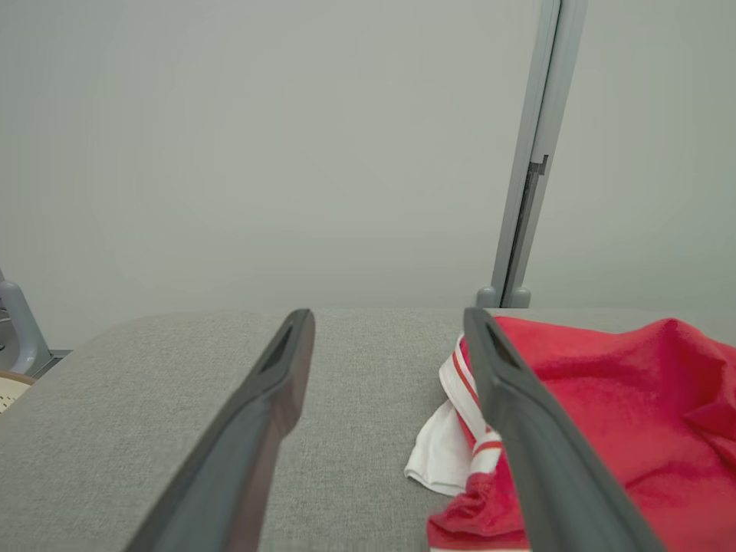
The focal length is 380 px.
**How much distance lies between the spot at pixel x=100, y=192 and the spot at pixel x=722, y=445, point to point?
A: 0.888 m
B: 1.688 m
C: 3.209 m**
A

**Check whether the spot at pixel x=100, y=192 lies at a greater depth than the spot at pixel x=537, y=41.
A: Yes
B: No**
A

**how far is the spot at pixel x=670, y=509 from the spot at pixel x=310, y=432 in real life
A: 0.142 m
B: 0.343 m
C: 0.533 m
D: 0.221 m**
D

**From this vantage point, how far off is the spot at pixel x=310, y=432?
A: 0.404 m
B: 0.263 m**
B

